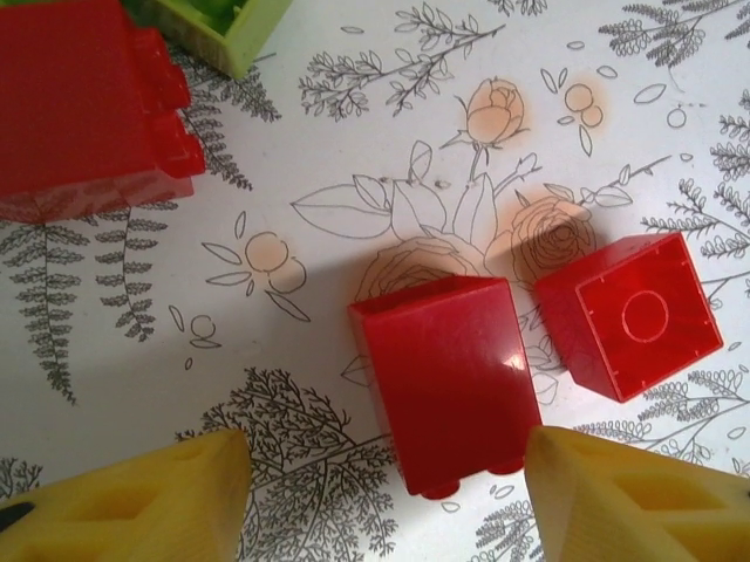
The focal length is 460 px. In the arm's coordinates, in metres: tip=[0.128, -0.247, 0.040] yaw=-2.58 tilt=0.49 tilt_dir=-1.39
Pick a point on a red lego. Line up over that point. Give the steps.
Red lego: pixel (451, 379)
Spot straight below the gripper: (387, 448)
Gap right in the image: about 0.013 m
Gap up in the image: about 0.014 m
Image right, in the arm's axes = (cos(yaw), sin(yaw)) = (cos(-2.58), sin(-2.58)) = (-0.846, -0.533)
Image up, in the arm's axes = (-sin(yaw), cos(yaw)) = (0.533, -0.846)
Move = gap right * image right + gap up * image up = 0.013 * (-0.846, -0.533) + 0.014 * (0.533, -0.846) = (-0.004, -0.019) m
Target = tip + move = (0.128, -0.247) + (-0.004, -0.019) = (0.124, -0.266) m
Distance to move = sqrt((-0.004)^2 + (-0.019)^2) = 0.019 m
Already lined up (within 0.02 m)? 0.019 < 0.02, so yes
